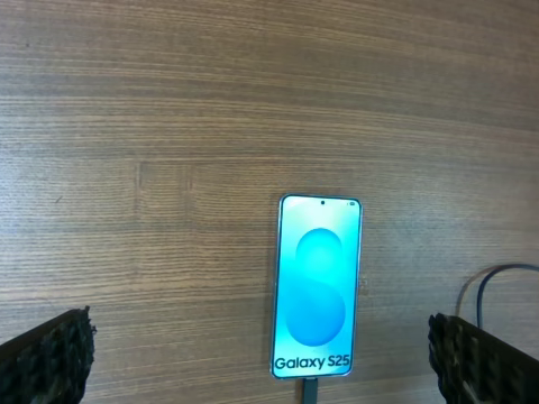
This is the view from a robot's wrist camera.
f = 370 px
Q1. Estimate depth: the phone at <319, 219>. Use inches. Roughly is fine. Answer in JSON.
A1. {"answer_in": 12}

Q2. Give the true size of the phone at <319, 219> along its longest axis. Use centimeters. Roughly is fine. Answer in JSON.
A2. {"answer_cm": 14}

